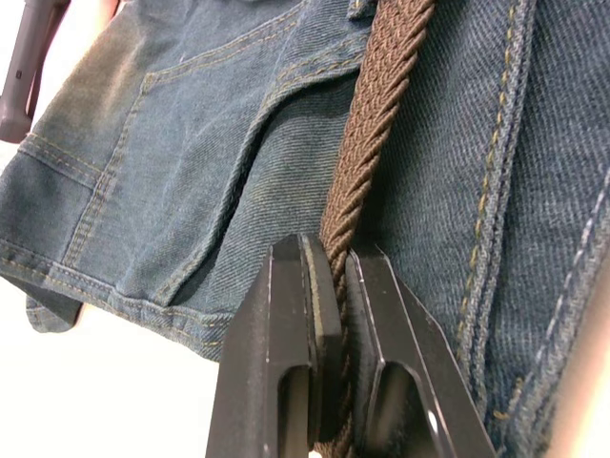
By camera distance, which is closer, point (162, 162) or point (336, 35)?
point (336, 35)

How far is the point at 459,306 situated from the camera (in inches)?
2.95

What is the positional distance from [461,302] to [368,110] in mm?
47

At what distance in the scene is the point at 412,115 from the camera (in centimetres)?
9.3

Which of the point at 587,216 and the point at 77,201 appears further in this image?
the point at 77,201

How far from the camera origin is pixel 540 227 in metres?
0.073

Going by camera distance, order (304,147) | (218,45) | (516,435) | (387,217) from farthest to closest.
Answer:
(218,45), (304,147), (387,217), (516,435)

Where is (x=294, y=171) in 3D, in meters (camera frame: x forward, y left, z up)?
(0.111, 0.003, 0.016)

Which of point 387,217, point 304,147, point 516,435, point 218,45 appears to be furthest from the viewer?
point 218,45

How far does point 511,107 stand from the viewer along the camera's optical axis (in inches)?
2.99

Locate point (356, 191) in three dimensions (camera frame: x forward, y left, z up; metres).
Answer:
(0.082, -0.012, 0.008)

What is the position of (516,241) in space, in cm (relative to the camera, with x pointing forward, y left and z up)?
(7.6, -4.3, -0.3)

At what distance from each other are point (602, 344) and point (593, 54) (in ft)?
0.187

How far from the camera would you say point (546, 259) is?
0.233 ft

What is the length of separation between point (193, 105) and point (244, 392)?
17.8cm

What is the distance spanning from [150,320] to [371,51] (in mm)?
126

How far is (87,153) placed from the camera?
0.248 m

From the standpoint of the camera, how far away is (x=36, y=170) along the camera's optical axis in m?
0.240

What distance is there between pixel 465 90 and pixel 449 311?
49 millimetres

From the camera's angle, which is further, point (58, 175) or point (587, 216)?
point (58, 175)

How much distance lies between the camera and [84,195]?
0.790 ft

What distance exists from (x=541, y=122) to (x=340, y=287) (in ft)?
0.178

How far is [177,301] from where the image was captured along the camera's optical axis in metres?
0.140
